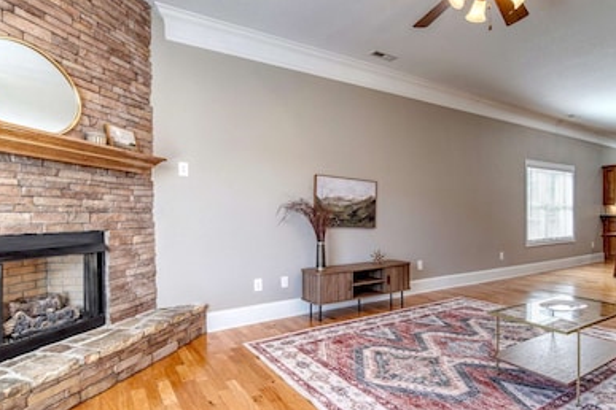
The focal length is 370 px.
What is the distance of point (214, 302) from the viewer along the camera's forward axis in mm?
3503

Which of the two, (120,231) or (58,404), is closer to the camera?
(58,404)

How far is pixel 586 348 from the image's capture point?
234cm

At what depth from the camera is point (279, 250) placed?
3850 millimetres

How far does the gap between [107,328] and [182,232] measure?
0.97 metres

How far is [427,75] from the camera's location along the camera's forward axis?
4.60m

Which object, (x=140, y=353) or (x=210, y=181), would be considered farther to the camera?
(x=210, y=181)

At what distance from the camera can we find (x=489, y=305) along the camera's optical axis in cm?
396

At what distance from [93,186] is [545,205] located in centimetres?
701

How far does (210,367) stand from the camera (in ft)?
8.64

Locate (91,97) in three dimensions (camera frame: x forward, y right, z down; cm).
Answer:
(282, -151, -75)

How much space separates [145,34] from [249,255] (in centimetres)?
210

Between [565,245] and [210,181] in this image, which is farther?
[565,245]

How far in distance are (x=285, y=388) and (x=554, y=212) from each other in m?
6.65

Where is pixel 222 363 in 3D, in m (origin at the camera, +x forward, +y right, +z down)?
(2.71, -0.61, 1.16)

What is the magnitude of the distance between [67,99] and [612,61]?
5251mm

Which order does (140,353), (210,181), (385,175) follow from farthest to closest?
(385,175) > (210,181) > (140,353)

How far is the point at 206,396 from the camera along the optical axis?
7.28 feet

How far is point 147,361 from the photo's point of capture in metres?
2.68

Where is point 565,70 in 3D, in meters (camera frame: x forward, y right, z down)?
(4.27, 3.10, -1.59)

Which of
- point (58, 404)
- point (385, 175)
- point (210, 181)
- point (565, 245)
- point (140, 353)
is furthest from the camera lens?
point (565, 245)

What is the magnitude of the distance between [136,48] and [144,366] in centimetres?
248

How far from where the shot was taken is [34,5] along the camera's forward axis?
250cm
